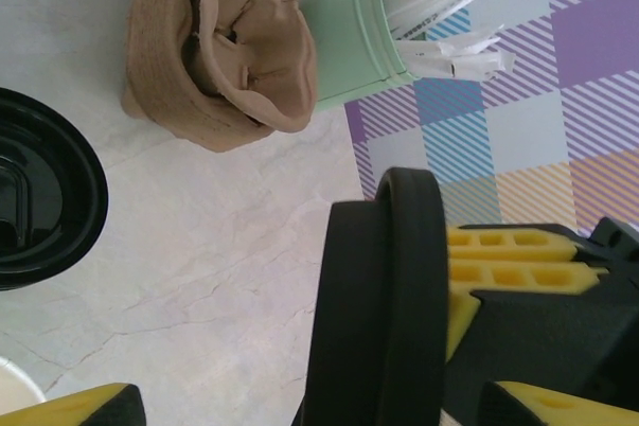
**Question:** Estimate how much forward motion is left before the fingertips draw even with the black lid at x=41, y=195. Measure in inches. Format: JSON
**Answer:** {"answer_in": 5.2}

**Question:** remaining end effector advance to the green cup, in inches? Format: JSON
**Answer:** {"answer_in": 12.0}

**Question:** How far do I need to slide sideways to line up with the green cup, in inches? Format: JSON Use signs: + is right.
**Answer:** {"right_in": 1.7}

**Question:** So is the black lid at x=41, y=195 left of the fingers, or right of them? Format: JSON
**Answer:** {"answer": "left"}

**Question:** Estimate the vertical offset, in the gripper's own frame, from the end-effector axis to the green cup. Measure in inches. Format: JSON Count down as positive.
**Answer:** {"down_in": -2.4}

